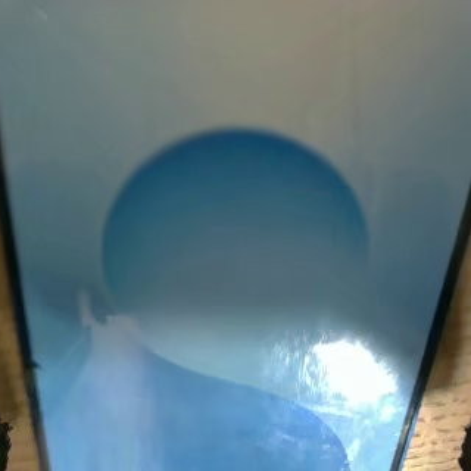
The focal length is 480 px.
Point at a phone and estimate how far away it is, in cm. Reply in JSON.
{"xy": [243, 142], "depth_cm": 7.6}
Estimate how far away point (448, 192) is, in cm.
8.3
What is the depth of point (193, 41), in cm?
7.0
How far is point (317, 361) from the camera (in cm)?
9.5
